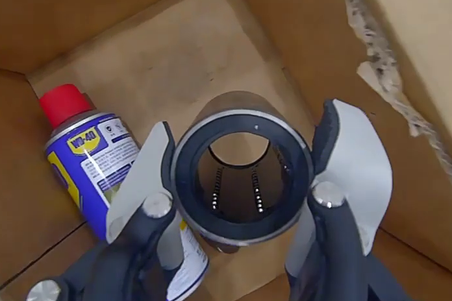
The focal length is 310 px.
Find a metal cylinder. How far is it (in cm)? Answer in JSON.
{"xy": [242, 151], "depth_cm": 28.8}
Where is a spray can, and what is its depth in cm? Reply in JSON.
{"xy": [92, 151], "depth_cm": 22.5}
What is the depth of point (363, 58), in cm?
16.3
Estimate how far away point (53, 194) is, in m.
0.23
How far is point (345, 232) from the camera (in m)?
0.08
